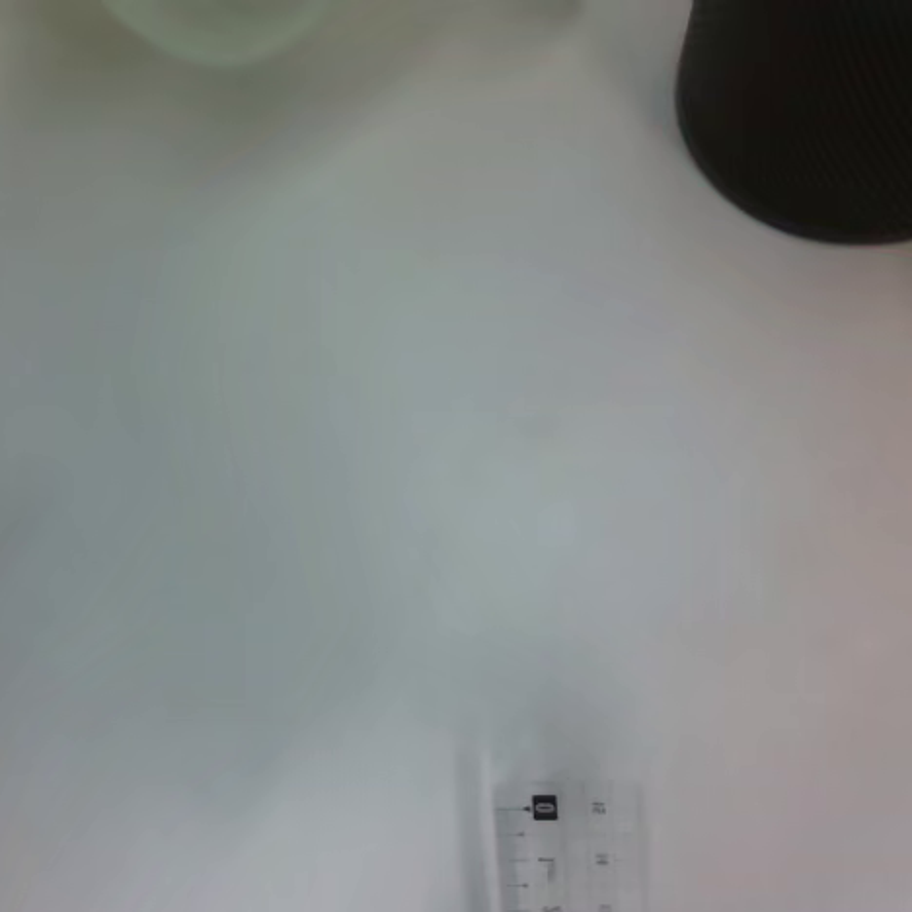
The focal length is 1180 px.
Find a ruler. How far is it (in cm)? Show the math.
Position in the image: (564, 838)
Endpoints: (488, 858), (642, 858)
Size in pixels = 642 - 488 = 154 px
Physical size: about 3.2 cm
Distance = focal length * physical size / size in pixels = 1180 * 3.2 / 154 = 24.5 cm
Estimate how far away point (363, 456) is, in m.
0.281
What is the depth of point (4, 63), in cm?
32.2
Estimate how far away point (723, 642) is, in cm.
25.7
